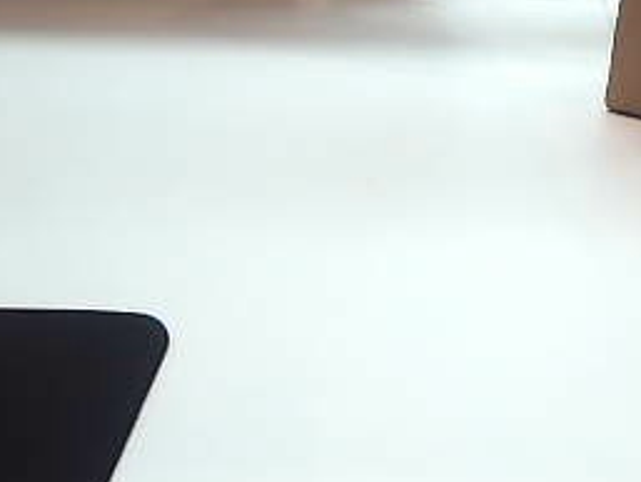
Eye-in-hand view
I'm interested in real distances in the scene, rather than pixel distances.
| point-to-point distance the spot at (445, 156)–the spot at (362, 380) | 7.2 inches |
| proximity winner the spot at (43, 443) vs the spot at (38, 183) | the spot at (43, 443) |
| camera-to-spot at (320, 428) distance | 14.7 inches |
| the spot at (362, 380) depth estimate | 15.6 inches |
